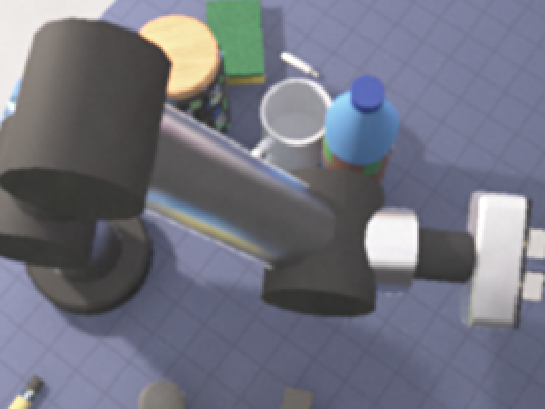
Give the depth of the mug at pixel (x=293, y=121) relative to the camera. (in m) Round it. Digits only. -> 0.94
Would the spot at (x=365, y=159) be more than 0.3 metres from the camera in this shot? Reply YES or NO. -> YES
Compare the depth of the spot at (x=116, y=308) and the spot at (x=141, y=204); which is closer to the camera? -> spot at (x=141, y=204)
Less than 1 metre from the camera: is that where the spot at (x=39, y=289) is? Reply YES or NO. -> YES
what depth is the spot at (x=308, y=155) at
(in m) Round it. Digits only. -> 0.89
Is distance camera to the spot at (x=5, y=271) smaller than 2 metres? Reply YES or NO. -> YES
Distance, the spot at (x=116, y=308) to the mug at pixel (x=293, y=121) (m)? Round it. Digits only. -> 0.27
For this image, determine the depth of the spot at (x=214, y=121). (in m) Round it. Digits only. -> 0.88
